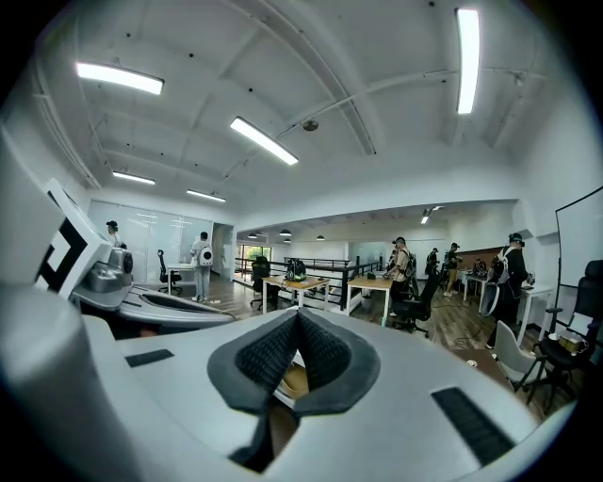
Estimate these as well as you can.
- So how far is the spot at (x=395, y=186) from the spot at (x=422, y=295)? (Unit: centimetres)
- 193.3 centimetres
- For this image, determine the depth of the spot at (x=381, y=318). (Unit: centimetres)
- 230.3 centimetres
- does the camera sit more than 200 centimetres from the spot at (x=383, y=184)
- yes
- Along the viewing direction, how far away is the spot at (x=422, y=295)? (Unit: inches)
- 66.7 inches
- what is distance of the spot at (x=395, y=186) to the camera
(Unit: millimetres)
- 2287 millimetres
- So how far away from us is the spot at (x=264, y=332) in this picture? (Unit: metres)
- 0.071 metres
